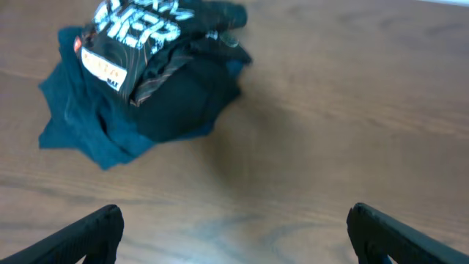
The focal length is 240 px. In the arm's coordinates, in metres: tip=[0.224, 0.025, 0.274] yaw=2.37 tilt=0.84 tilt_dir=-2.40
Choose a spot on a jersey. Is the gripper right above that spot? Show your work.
Jersey: pixel (168, 81)
Spot straight below the gripper: (222, 223)
Offset right in the picture ~ -0.075 m
Offset up in the picture ~ 0.169 m
Picture right, in the arm's axes = (cos(yaw), sin(yaw)) = (cos(2.37), sin(2.37)) = (-0.717, 0.697)
Picture up, in the arm's axes = (-sin(yaw), cos(yaw)) = (-0.697, -0.717)
Move = offset right * picture right + offset up * picture up = -0.075 * (-0.717, 0.697) + 0.169 * (-0.697, -0.717) = (-0.064, -0.173) m
New position = tip + move = (0.224, 0.025) + (-0.064, -0.173) = (0.160, -0.148) m
Distance to move = sqrt((-0.064)**2 + (-0.173)**2) = 0.184 m
Lined up (within 0.02 m)? 0.184 >= 0.02, so no
